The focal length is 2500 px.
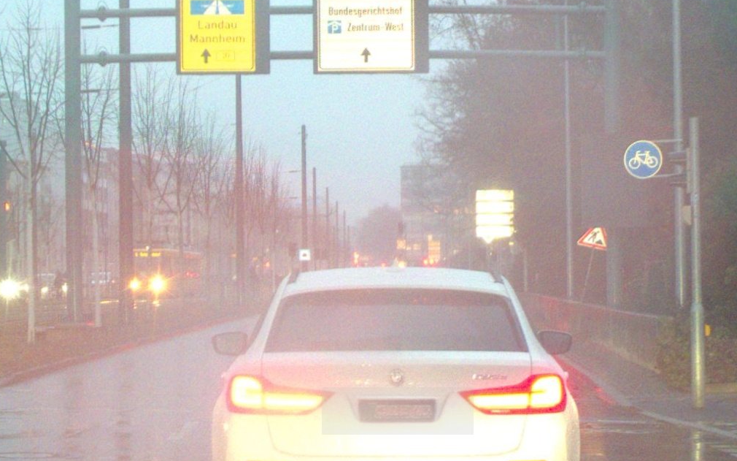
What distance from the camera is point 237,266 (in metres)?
11.4

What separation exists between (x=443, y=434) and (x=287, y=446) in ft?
2.32

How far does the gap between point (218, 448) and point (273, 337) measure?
1.92 ft

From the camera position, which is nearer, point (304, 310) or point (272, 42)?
point (304, 310)

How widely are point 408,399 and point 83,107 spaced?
1570 inches

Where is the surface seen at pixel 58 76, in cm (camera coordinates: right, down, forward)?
(-572, -282, 4626)

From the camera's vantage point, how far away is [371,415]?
37.3ft

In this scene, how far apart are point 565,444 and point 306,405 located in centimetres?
119

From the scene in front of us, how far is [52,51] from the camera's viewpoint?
166 ft

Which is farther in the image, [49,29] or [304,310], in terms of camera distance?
[49,29]

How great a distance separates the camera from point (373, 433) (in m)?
11.4

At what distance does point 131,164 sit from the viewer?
5076cm

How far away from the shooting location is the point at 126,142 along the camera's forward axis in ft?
167

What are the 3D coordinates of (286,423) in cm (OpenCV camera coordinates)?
(-38, 87, 1138)

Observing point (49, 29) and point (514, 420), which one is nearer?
point (514, 420)

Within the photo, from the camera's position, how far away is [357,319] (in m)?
11.4

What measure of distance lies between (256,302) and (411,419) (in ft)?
2.97

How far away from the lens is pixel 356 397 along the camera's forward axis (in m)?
11.3

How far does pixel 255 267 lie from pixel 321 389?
629mm

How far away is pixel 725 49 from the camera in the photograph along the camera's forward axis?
40873mm

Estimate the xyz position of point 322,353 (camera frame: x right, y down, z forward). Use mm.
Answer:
(-212, 557, 11396)
